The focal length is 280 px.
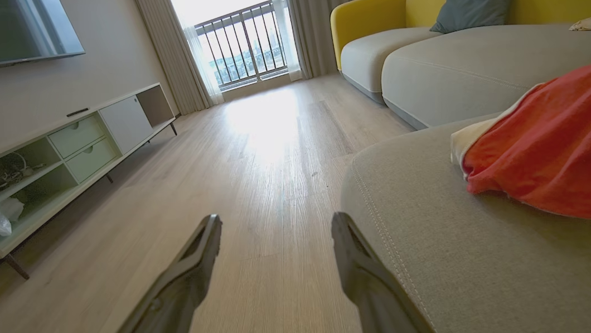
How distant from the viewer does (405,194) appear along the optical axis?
36.4 cm

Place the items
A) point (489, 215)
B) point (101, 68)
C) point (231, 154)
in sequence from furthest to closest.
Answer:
point (101, 68) > point (231, 154) > point (489, 215)

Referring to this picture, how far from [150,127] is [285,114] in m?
1.053

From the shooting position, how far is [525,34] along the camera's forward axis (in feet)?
3.011

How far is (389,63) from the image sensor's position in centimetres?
143.4

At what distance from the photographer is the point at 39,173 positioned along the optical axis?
3.852ft

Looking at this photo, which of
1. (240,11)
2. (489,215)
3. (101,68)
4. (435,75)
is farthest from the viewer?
(240,11)

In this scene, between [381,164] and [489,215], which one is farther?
[381,164]

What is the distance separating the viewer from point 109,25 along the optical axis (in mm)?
2329

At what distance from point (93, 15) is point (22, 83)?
106.8cm

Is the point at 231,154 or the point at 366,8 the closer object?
the point at 231,154

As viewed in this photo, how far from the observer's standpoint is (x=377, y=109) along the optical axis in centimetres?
176.0

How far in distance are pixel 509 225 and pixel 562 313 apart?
0.285ft

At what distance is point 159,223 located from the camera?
116.8 cm

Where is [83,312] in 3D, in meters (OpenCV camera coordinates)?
(-0.674, 0.467, 0.797)

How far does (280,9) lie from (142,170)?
92.42 inches

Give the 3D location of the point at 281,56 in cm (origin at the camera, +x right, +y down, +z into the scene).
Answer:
(-16.7, -132.4, 338.0)

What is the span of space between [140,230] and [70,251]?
0.342 meters

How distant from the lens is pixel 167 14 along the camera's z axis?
2929mm

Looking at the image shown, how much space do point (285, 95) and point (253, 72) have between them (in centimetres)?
88.9

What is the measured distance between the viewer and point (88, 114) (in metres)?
1.492

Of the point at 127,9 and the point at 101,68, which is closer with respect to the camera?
the point at 101,68

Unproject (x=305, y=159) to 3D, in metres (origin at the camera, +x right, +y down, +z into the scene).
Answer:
(0.047, -0.033, 1.377)
